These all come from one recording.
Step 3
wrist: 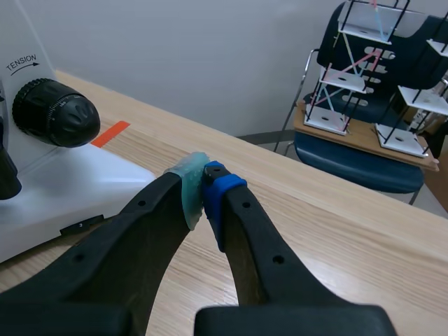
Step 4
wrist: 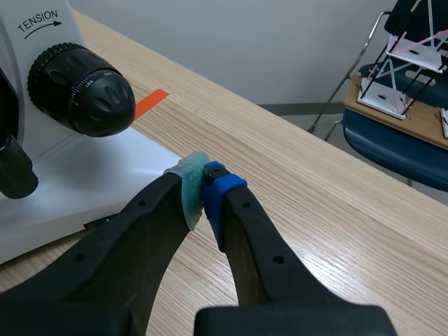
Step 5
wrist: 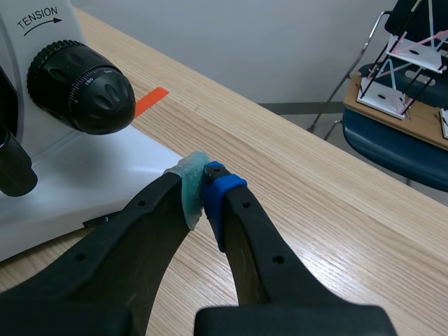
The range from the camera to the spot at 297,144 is 36.6 cm.
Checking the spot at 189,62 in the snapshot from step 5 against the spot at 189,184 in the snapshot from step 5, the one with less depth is the spot at 189,184 in the snapshot from step 5.
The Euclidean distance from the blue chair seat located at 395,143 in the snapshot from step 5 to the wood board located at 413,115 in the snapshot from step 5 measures 16.3 cm.
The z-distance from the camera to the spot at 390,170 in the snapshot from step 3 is 97.6 cm.
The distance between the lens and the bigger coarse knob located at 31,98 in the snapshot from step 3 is 22.9 cm.
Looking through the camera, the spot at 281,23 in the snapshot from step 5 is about 99.6 cm away.
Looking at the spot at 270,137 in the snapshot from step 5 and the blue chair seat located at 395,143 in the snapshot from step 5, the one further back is the blue chair seat located at 395,143 in the snapshot from step 5.
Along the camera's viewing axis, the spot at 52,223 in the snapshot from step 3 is 26.8 cm out.
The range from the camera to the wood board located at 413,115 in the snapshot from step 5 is 94.2 cm.
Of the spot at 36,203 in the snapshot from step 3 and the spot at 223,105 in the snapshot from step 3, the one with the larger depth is the spot at 223,105 in the snapshot from step 3.
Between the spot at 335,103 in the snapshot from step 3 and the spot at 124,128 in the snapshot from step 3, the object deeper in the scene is the spot at 335,103 in the snapshot from step 3.
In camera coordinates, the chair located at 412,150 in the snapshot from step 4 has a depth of 86.5 cm.
